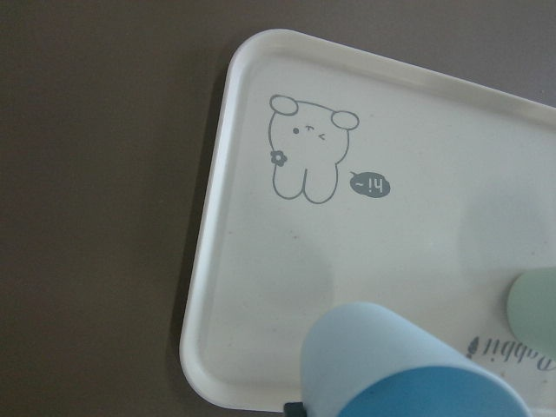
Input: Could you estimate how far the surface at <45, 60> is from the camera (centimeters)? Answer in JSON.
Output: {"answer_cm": 22.3}
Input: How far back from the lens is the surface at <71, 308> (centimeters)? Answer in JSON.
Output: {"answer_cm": 22.0}
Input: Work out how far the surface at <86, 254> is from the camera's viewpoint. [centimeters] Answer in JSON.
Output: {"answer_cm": 22.3}
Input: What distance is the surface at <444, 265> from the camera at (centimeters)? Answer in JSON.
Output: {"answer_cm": 27.4}
